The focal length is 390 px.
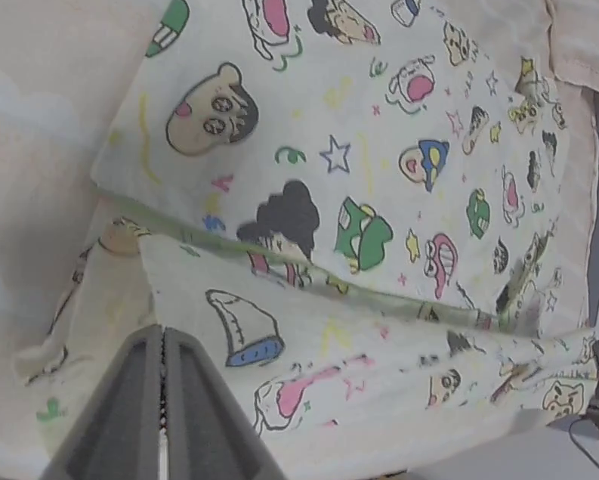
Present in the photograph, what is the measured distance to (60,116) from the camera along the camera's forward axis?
5.26 inches

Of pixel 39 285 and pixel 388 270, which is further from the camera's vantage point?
pixel 388 270

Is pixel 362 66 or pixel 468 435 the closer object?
pixel 362 66

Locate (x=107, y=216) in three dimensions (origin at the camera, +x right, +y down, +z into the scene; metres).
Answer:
(-0.080, -0.007, 0.152)

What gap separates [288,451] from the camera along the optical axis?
24.9 centimetres

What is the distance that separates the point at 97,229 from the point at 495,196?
388 mm

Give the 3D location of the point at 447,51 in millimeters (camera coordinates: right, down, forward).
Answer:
(135, -150, 317)

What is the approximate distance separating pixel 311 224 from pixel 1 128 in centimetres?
16.3

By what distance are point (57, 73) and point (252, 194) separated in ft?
0.358

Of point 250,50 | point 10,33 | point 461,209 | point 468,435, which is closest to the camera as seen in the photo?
point 10,33

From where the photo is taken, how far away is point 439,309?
1.087 feet

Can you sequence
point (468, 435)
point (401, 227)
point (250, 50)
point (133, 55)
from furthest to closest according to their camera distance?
point (468, 435) → point (401, 227) → point (250, 50) → point (133, 55)

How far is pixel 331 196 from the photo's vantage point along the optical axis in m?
0.238

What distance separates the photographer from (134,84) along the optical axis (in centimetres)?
14.9

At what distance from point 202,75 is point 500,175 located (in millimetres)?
353

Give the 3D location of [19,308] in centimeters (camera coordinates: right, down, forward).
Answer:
(-10.9, 3.4, 13.4)

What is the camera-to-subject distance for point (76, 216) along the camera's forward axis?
5.70 inches

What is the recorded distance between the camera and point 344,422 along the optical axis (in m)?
0.275

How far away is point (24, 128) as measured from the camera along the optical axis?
125 millimetres

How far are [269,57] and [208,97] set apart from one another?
4.8 cm

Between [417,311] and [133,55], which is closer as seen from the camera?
[133,55]

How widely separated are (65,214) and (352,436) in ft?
0.823

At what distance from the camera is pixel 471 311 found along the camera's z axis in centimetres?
37.1
